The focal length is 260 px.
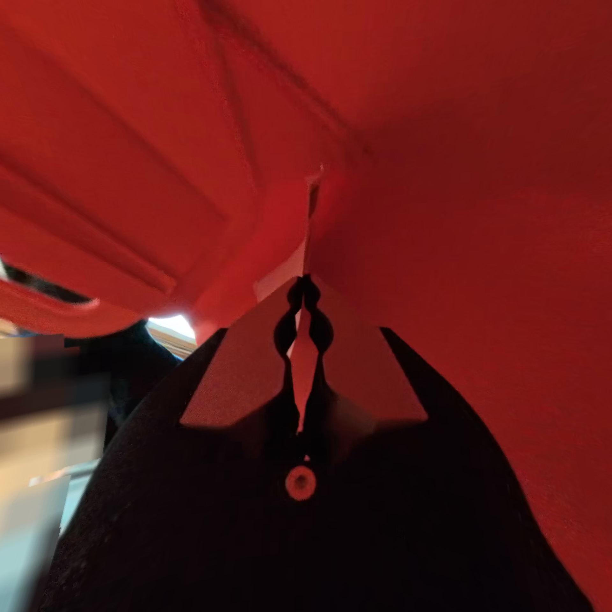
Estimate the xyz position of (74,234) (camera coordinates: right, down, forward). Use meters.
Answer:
(-0.163, -0.051, 0.181)

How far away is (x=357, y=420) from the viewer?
2.60 inches

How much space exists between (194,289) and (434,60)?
0.244m

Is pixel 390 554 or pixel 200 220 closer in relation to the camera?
pixel 390 554

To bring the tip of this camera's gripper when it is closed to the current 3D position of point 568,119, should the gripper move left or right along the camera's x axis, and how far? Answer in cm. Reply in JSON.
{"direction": "right", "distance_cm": 12.6}

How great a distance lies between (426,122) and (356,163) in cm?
7.5

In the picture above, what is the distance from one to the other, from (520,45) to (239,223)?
210 millimetres

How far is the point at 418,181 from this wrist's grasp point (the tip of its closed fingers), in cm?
12.5

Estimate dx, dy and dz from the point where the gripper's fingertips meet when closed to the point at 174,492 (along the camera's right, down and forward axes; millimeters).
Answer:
(-24, 50, -104)

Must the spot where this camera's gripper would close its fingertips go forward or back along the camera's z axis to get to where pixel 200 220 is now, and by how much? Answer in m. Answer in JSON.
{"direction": "forward", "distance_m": 0.075}

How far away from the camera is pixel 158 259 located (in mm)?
219

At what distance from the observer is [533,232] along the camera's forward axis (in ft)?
0.477

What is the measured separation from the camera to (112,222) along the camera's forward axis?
0.629 ft

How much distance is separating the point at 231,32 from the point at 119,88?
0.263ft

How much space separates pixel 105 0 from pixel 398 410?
0.813ft

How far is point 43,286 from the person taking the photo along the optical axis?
20.4 centimetres

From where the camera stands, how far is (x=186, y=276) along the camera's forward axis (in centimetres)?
24.1

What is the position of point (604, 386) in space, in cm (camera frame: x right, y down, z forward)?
(14.1, 3.8, 12.2)

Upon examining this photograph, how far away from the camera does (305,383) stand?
0.174 metres

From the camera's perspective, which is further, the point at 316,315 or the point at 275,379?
the point at 316,315

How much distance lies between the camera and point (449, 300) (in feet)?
0.551

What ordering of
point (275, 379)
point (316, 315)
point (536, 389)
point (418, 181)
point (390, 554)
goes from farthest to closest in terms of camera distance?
point (418, 181) → point (536, 389) → point (316, 315) → point (275, 379) → point (390, 554)

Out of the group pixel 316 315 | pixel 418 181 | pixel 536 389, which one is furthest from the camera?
pixel 418 181

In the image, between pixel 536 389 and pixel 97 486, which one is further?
pixel 536 389

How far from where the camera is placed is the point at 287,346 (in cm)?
10.4

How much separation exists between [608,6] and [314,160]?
0.177 meters

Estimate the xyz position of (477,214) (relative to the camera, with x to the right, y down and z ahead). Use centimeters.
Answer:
(11.1, -5.9, 16.5)
